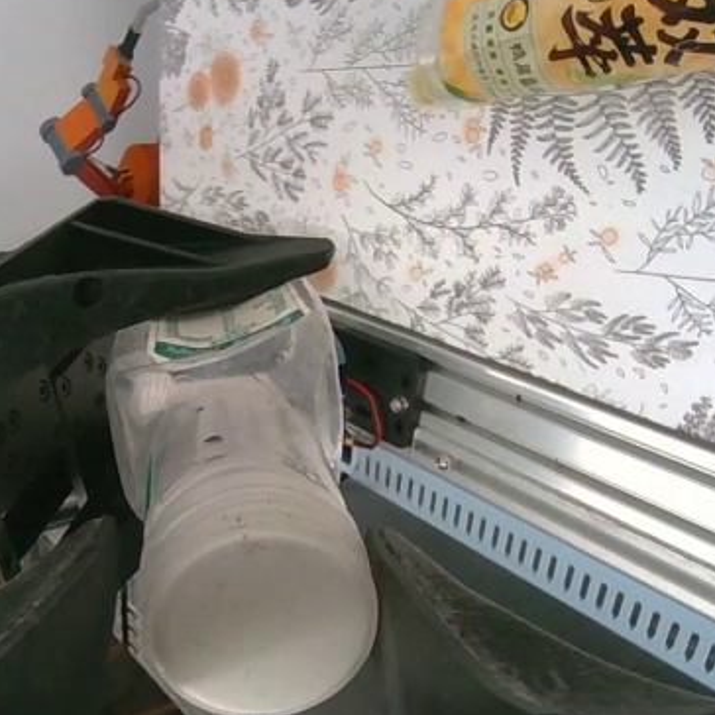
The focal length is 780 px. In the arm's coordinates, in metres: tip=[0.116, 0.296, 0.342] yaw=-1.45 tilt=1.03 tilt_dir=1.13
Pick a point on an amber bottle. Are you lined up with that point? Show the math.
Amber bottle: pixel (615, 32)
Where the gripper would land if it went straight down: right of the picture
Gap right in the picture ≈ -0.100 m
Gap up in the picture ≈ 0.111 m
Picture right, in the arm's axes = (cos(yaw), sin(yaw)) = (cos(-1.45), sin(-1.45)) = (0.121, -0.993)
Picture up, in the arm's axes = (-sin(yaw), cos(yaw)) = (0.993, 0.121)
Move = gap right * picture right + gap up * picture up = -0.100 * (0.121, -0.993) + 0.111 * (0.993, 0.121) = (0.098, 0.113) m
Target = tip + move = (0.116, 0.296) + (0.098, 0.113) = (0.214, 0.409) m
Length of the move = sqrt(0.098^2 + 0.113^2) = 0.150 m
Lined up (within 0.02 m)? 0.150 >= 0.02, so no
